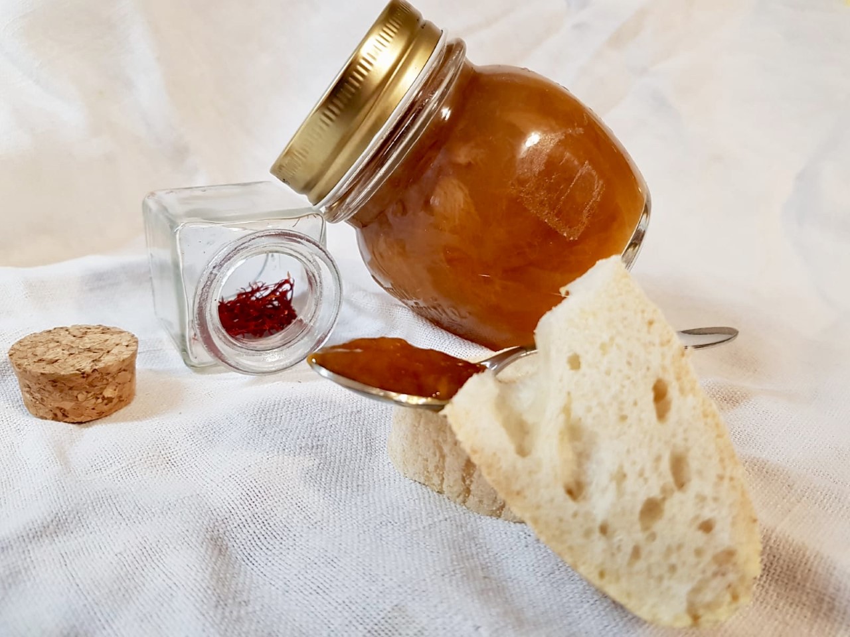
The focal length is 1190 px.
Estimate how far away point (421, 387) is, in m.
0.295
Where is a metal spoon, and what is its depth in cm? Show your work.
Pixel: (505, 361)
Edges: (321, 375), (736, 330)
Apparent span = √((736 - 321)² + (375 - 330)²) = 417 px
Actual span ≈ 11.4 cm
Depth = focal length × actual span / apparent span = 1190 × 11.4 / 417 = 32.5 cm
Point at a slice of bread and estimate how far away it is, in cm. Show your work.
Pixel: (619, 456)
Edges: (540, 321), (716, 622)
Apparent span = √((716 - 540)² + (622 - 321)²) = 349 px
Actual span ≈ 8.0 cm
Depth = focal length × actual span / apparent span = 1190 × 8.0 / 349 = 27.3 cm
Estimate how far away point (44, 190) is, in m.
0.453
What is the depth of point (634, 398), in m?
0.271
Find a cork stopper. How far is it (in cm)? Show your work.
Pixel: (76, 371)
Edges: (15, 375), (134, 367)
Apparent span = √((134 - 15)² + (375 - 367)²) = 119 px
Actual span ≈ 3.4 cm
Depth = focal length × actual span / apparent span = 1190 × 3.4 / 119 = 34.0 cm
